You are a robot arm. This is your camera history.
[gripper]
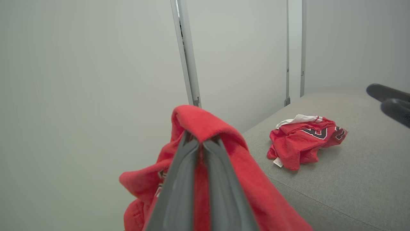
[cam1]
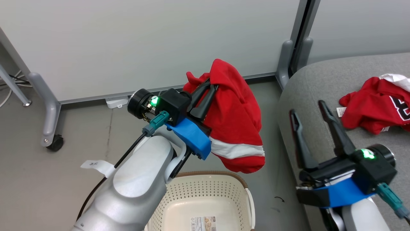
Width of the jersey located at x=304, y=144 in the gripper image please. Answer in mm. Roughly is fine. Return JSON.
{"estimate_mm": 136}
